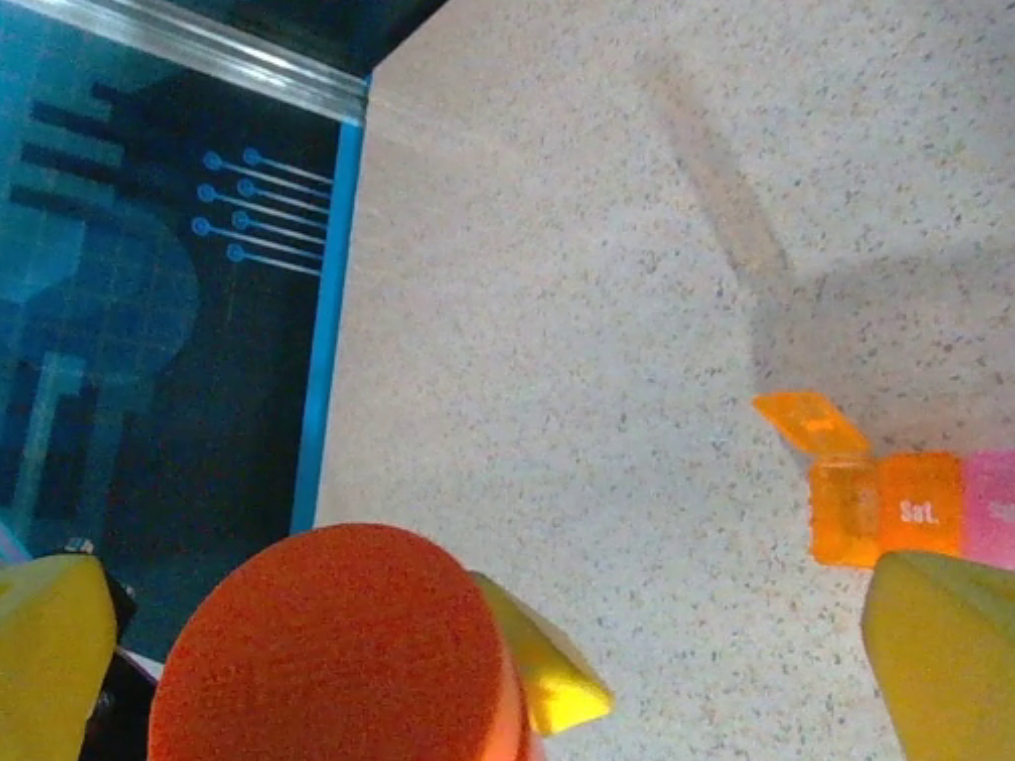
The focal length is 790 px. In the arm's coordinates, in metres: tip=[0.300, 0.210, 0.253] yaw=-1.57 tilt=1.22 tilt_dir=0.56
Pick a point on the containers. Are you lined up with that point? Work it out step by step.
Containers: at (955, 508)
Where the gripper would land if lowered straight down: right of the picture
Gap right in the picture ≈ -0.043 m
Gap up in the picture ≈ 0.042 m
Picture right, in the arm's axes = (cos(yaw), sin(yaw)) = (cos(-1.57), sin(-1.57)) = (0.001, -1.000)
Picture up, in the arm's axes = (-sin(yaw), cos(yaw)) = (1.000, 0.001)
Move = gap right · picture right + gap up · picture up = -0.043 · (0.001, -1.000) + 0.042 · (1.000, 0.001) = (0.042, 0.043) m
Target = tip + move = (0.300, 0.210) + (0.042, 0.043) = (0.342, 0.253) m
Length of the move = √(0.042² + 0.043²) = 0.060 m
Lined up (within 0.02 m)? 0.060 ≥ 0.02, so no
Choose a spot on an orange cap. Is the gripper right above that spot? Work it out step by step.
Orange cap: at (333, 659)
Where the gripper would land if lowered straight down: right of the picture
Gap right in the picture ≈ -0.028 m
Gap up in the picture ≈ -0.006 m
Picture right, in the arm's axes = (cos(yaw), sin(yaw)) = (cos(-1.57), sin(-1.57)) = (0.001, -1.000)
Picture up, in the arm's axes = (-sin(yaw), cos(yaw)) = (1.000, 0.001)
Move = gap right · picture right + gap up · picture up = -0.028 · (0.001, -1.000) + (-0.006) · (1.000, 0.001) = (-0.006, 0.028) m
Target = tip + move = (0.300, 0.210) + (-0.006, 0.028) = (0.294, 0.238) m
Length of the move = √((-0.006)² + 0.028²) = 0.029 m
Lined up (within 0.02 m)? 0.029 ≥ 0.02, so no
